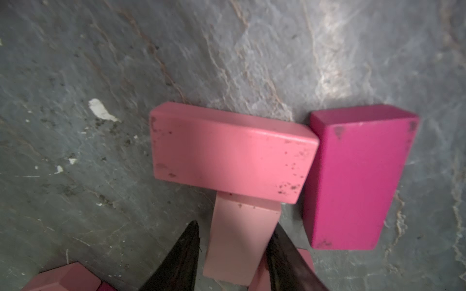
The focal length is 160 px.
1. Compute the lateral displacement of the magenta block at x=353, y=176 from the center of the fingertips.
Right by 2 inches
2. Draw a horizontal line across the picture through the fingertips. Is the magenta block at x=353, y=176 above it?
Yes
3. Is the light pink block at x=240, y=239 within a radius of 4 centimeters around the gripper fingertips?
Yes
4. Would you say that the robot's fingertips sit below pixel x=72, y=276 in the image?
No
